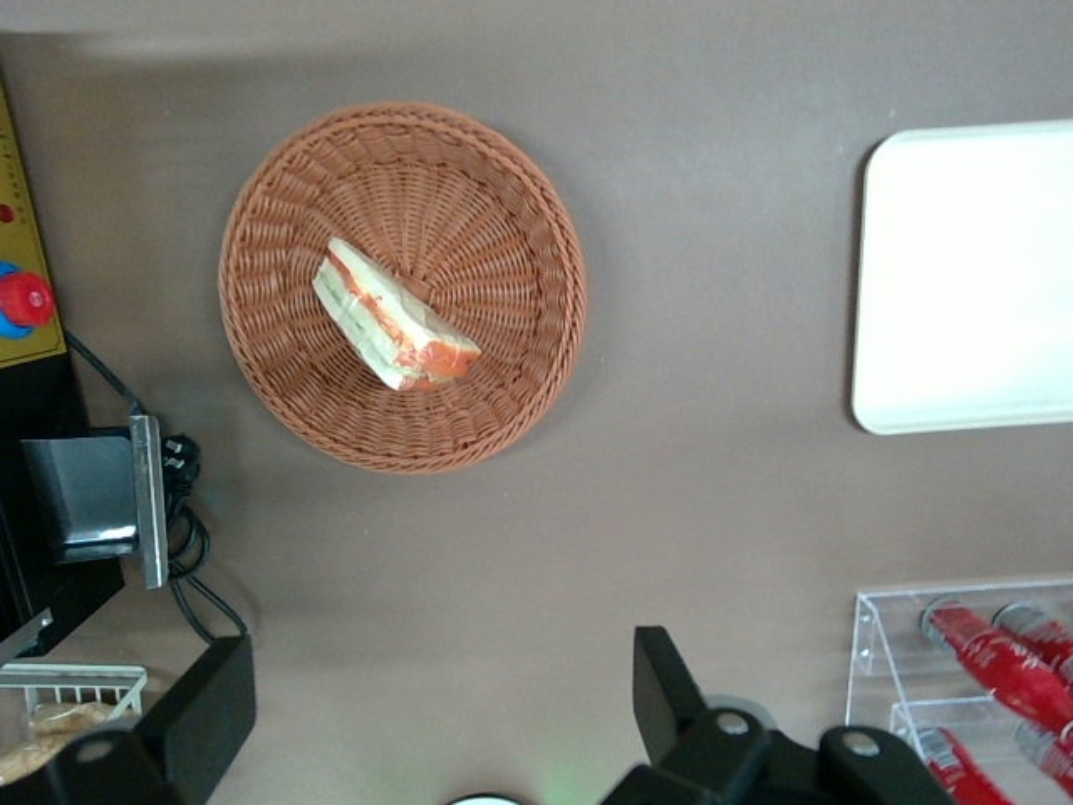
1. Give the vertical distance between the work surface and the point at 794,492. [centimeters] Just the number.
0.0
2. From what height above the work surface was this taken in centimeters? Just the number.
58.7
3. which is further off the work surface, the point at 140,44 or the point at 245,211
point at 245,211
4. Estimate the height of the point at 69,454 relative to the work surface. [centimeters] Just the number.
7.2
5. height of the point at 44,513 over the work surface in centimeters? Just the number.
8.0
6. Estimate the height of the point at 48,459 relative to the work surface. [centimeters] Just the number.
7.7
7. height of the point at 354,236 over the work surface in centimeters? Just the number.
2.0
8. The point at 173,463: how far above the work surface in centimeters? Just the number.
3.9
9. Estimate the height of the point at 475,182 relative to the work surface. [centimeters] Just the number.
1.9
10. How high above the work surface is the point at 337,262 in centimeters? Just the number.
4.8
